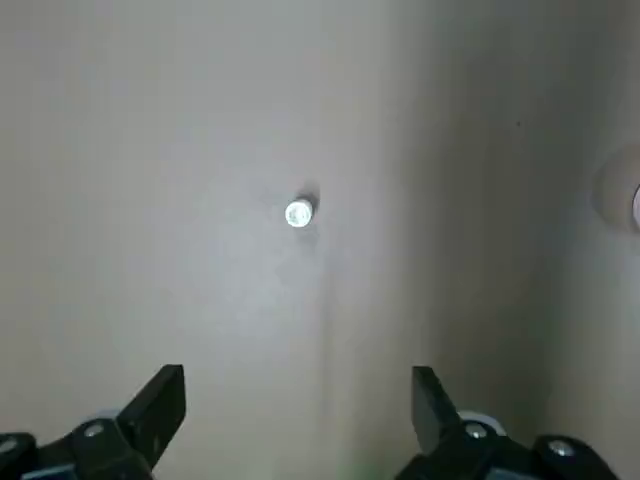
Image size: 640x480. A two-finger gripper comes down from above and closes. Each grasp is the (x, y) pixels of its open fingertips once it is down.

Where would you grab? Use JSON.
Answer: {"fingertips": [[285, 199], [315, 223]]}

